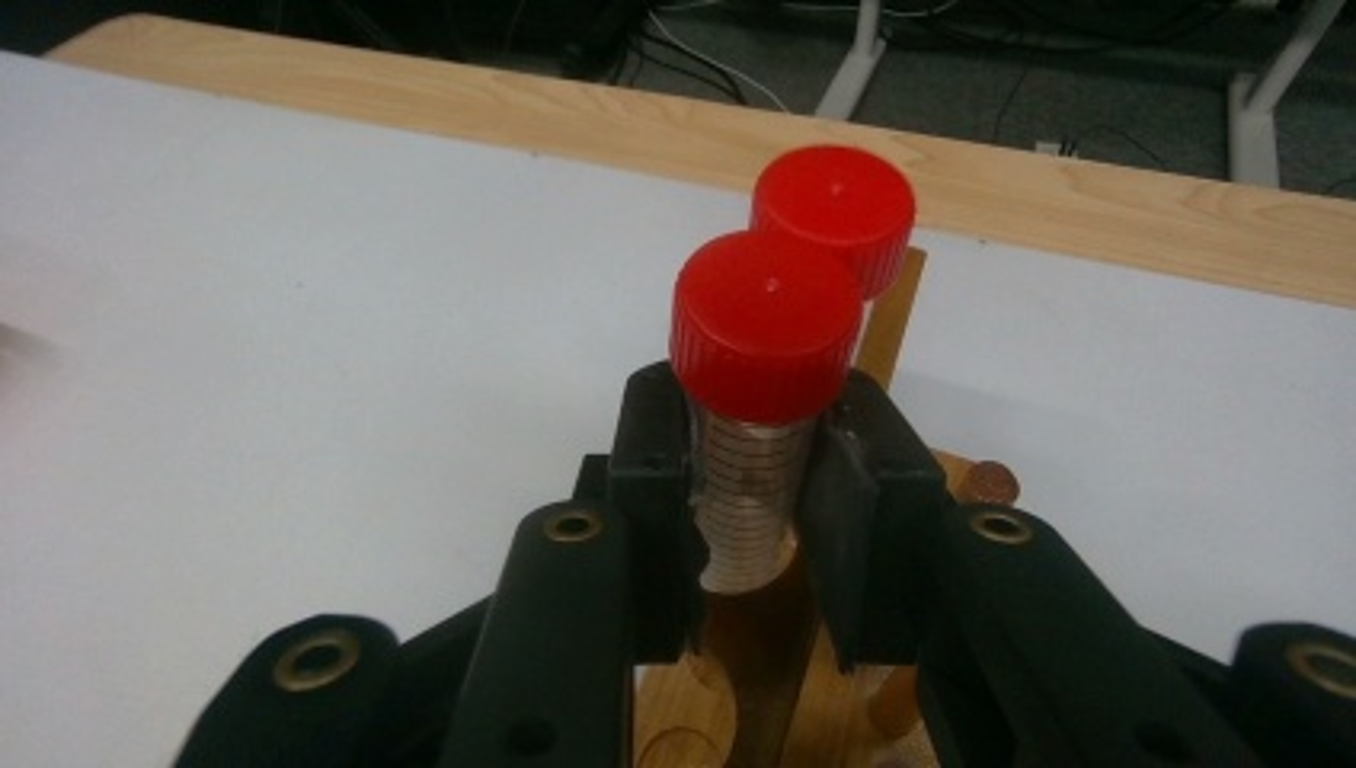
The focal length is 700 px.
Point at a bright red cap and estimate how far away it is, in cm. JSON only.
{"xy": [765, 296], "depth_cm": 7.8}
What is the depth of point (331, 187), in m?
0.32
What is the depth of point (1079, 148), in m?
1.32
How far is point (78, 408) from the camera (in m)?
0.24
